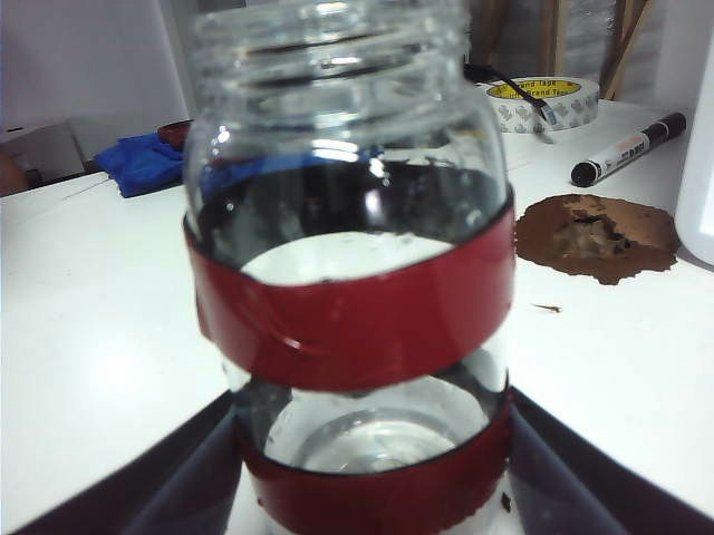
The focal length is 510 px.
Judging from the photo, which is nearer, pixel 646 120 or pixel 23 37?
pixel 646 120

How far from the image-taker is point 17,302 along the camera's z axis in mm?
288

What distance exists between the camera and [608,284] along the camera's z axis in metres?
0.236

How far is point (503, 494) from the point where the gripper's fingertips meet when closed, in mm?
78

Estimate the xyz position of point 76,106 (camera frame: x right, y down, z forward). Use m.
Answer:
(-1.782, -0.994, 3.164)

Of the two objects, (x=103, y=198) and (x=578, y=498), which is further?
(x=103, y=198)

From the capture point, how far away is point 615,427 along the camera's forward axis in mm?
165

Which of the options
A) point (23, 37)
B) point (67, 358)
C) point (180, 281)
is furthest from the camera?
point (23, 37)

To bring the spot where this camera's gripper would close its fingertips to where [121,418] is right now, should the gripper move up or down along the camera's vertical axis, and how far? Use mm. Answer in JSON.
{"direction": "down", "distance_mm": 22}

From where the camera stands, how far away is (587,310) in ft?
0.724

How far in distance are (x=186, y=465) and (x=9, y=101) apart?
12.286ft

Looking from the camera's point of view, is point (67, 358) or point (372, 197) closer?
point (372, 197)

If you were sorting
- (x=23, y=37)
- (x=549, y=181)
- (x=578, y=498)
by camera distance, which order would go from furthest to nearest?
1. (x=23, y=37)
2. (x=549, y=181)
3. (x=578, y=498)

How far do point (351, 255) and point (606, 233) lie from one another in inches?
9.63

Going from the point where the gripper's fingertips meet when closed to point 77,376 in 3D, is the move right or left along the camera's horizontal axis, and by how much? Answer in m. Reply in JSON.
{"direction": "left", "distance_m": 0.116}

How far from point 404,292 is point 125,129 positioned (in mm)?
3724

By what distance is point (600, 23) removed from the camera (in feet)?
6.121

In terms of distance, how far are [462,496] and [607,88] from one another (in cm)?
229.4

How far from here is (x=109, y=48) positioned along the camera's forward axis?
310.6 cm

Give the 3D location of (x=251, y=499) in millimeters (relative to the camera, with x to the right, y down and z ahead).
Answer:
(-35, 72, 158)

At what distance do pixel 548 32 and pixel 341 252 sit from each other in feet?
6.187

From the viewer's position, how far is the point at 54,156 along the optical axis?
3171 mm

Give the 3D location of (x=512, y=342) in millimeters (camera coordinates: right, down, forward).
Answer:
(61, 31, 207)

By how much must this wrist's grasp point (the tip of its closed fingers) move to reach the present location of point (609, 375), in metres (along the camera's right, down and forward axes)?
(0.099, 0.003, 0.090)

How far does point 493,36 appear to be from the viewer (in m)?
1.830

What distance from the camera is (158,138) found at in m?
0.479

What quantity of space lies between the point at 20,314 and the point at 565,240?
298 millimetres
